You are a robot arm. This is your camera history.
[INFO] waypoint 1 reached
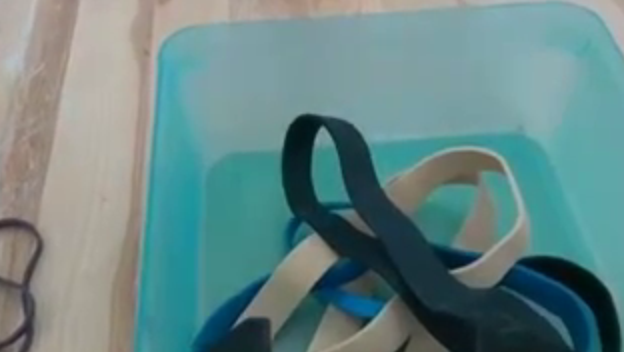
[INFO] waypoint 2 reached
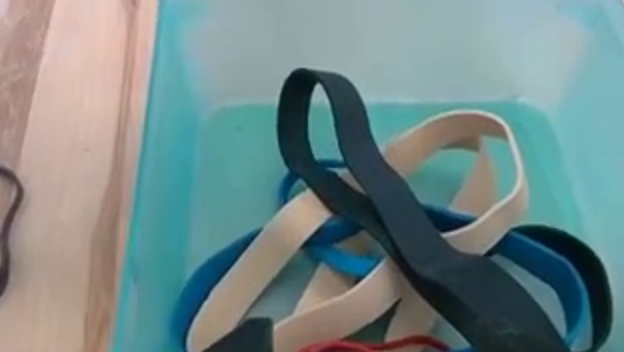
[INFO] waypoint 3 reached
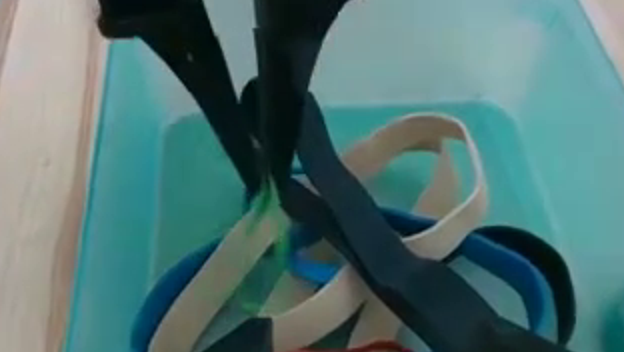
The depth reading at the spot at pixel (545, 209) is twenty-eight centimetres.
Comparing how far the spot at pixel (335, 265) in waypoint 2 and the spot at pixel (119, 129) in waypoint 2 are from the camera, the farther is the spot at pixel (119, 129) in waypoint 2.
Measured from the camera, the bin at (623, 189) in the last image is twenty-eight centimetres away.
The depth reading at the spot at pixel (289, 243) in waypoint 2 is twenty-three centimetres.
